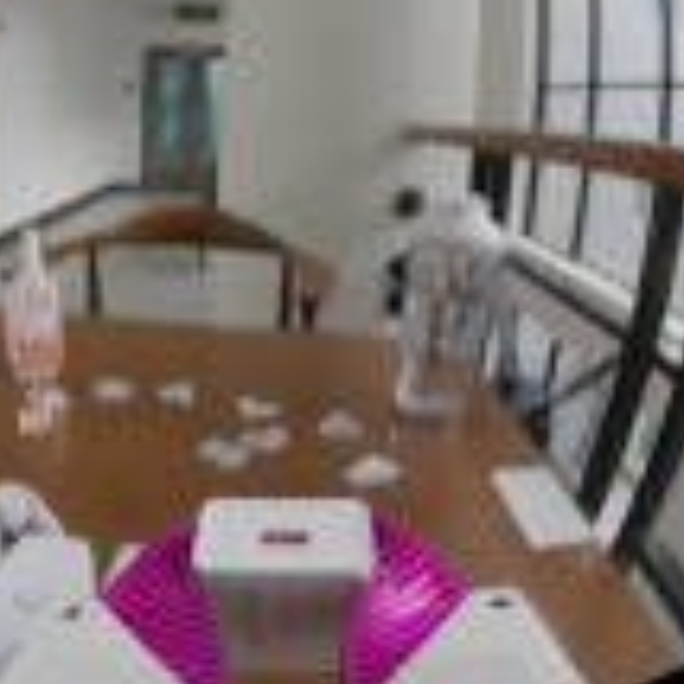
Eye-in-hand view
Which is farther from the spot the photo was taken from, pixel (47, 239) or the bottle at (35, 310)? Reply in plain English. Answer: Pixel (47, 239), by depth.
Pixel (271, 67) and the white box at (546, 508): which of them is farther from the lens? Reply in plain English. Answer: Pixel (271, 67), it's more distant.
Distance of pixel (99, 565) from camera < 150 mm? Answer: no
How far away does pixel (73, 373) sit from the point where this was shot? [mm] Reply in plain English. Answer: That's 525 mm.
